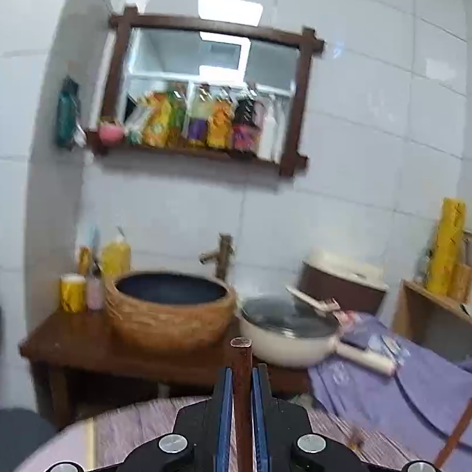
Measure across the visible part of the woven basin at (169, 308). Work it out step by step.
True size ≈ 36.0 cm
Opposite edges: (103, 309), (234, 315)
Size in the image = √((234 − 103)² + (315 − 309)²) = 131 px
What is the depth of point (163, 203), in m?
1.208
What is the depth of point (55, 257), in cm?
103.0
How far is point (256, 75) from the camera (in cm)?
112.6
